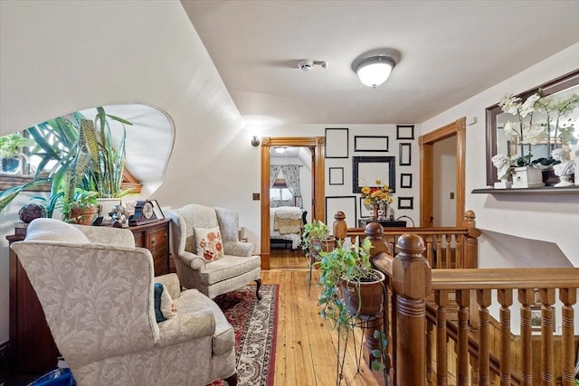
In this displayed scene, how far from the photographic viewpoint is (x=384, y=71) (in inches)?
74.7

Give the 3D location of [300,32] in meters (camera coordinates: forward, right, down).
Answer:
(1.59, 0.07, -1.05)

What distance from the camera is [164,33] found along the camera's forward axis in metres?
1.43

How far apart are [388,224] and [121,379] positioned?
3.25 m

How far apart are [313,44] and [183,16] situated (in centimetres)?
85

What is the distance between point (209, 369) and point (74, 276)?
0.84m

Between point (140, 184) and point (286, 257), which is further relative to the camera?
point (286, 257)

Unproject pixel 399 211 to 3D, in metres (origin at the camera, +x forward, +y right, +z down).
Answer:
(3.85, 1.74, 0.29)

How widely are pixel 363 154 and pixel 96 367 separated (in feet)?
12.1

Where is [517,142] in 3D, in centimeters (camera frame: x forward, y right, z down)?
(218, 205, -46)

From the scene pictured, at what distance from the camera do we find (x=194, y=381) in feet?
4.23

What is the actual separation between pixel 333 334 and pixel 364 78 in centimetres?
218

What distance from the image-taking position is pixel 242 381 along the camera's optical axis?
1580 mm

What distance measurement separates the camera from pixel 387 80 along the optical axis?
7.55ft

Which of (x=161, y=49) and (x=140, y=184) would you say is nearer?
(x=161, y=49)

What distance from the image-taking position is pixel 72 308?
103 centimetres

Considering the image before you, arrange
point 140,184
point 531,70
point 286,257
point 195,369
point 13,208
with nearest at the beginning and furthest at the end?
1. point 195,369
2. point 13,208
3. point 531,70
4. point 140,184
5. point 286,257

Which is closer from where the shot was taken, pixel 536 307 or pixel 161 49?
pixel 161 49

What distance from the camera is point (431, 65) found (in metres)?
2.03

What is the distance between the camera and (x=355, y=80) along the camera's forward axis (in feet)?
7.41

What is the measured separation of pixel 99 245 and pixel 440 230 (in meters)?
2.82

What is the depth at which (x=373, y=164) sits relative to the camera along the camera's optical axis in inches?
151

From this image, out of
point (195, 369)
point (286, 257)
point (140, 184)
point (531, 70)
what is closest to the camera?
point (195, 369)
